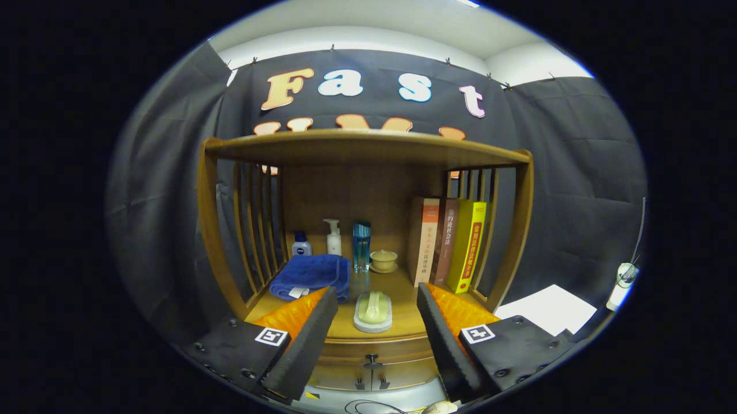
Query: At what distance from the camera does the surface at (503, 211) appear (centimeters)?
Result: The camera is 88.5 cm from the surface at (503, 211).
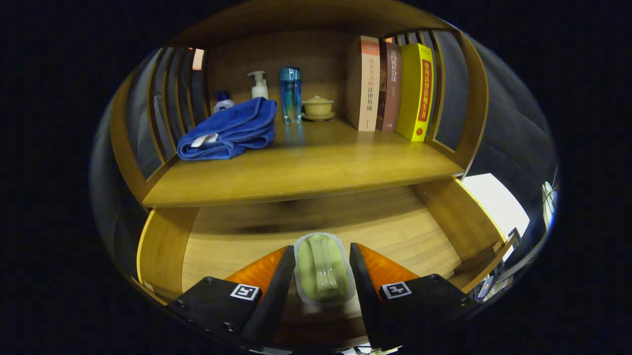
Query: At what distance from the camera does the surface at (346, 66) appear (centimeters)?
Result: The camera is 32.5 cm from the surface at (346, 66).
